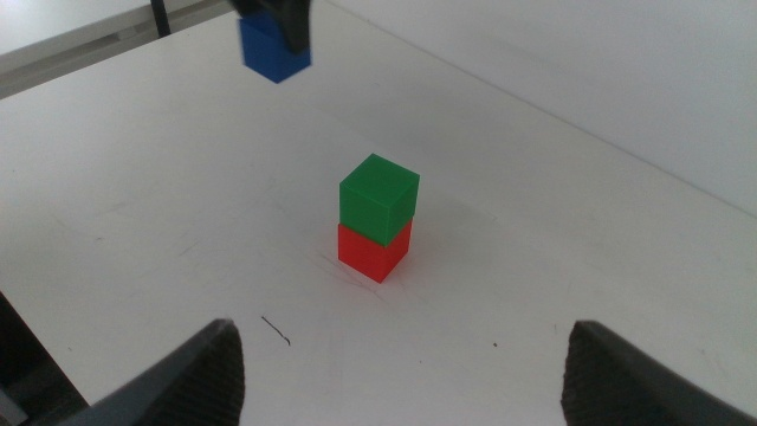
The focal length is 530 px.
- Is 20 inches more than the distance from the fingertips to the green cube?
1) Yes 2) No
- 1
